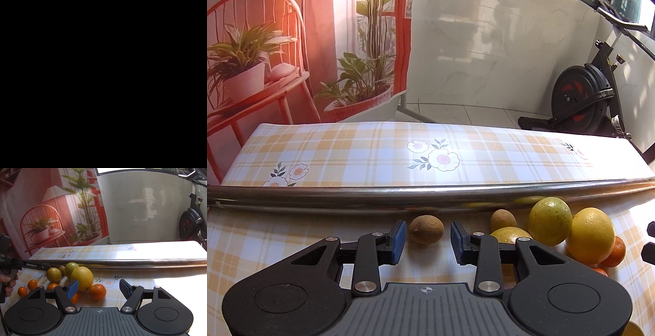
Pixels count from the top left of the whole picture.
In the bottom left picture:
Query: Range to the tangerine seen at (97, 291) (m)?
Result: Roughly 0.187 metres from the viewpoint.
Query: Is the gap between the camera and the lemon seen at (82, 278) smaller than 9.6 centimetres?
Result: No.
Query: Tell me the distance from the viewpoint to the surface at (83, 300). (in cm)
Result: 20.5 centimetres, roughly.
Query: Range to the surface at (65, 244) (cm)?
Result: I'd estimate 94.4 centimetres.
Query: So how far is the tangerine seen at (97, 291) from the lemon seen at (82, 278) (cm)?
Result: Roughly 4.3 centimetres in a straight line.
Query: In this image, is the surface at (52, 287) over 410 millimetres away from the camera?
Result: No.
